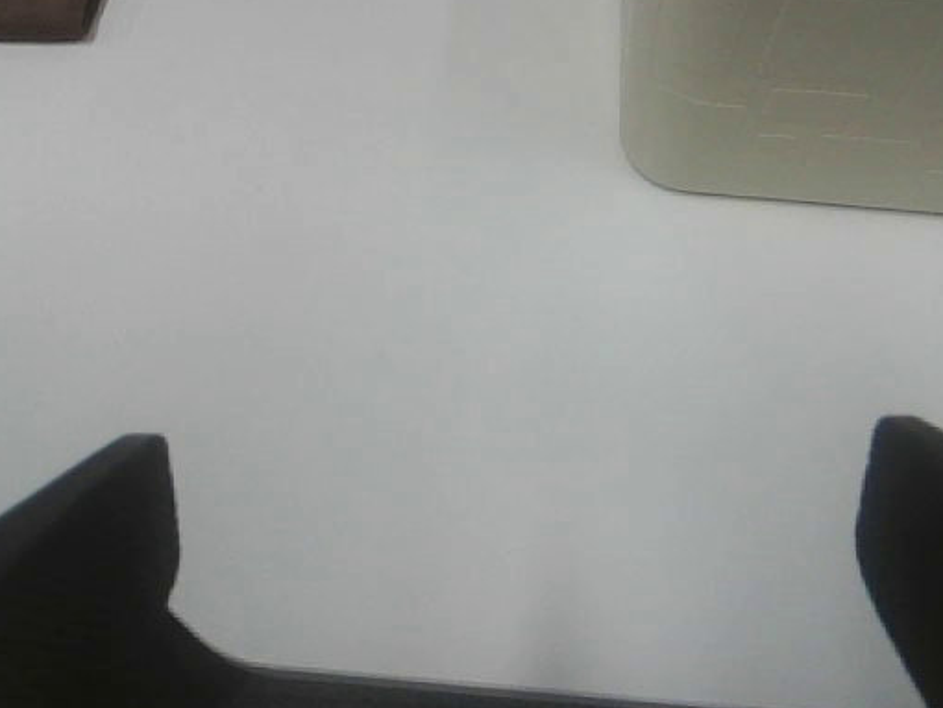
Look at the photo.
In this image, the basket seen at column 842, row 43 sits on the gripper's right.
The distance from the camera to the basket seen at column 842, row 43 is 32.8 centimeters.
